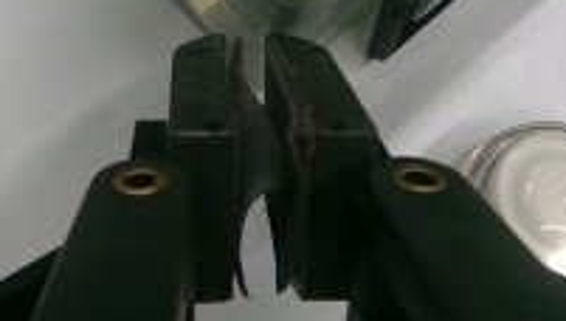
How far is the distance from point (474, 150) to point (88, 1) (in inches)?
3.59

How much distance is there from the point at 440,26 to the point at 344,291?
82 millimetres

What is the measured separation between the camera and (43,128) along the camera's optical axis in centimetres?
12.6

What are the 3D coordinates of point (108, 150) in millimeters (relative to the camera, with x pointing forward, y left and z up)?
(127, 37, 2)

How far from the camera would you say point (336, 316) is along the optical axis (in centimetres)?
12.7

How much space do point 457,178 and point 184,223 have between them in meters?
0.035

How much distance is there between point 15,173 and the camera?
123mm

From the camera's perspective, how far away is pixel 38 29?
131 mm

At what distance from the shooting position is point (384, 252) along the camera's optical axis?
0.241 ft

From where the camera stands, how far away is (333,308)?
0.127 metres

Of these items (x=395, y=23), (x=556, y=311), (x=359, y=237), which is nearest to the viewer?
(x=556, y=311)

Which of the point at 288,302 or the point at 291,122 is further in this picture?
the point at 288,302

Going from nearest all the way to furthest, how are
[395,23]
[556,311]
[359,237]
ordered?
[556,311] < [359,237] < [395,23]

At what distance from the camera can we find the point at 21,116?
4.96 inches

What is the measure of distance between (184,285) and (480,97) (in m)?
0.101

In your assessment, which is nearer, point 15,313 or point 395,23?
point 15,313

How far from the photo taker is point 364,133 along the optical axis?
8.3cm

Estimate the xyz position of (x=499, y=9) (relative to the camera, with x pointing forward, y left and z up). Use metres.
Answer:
(0.151, -0.051, 0.036)

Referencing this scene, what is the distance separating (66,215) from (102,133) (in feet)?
0.062

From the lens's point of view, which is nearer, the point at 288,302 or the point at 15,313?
the point at 15,313

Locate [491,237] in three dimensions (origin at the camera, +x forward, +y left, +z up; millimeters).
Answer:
(70, -22, -8)

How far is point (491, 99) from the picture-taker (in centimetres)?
14.4
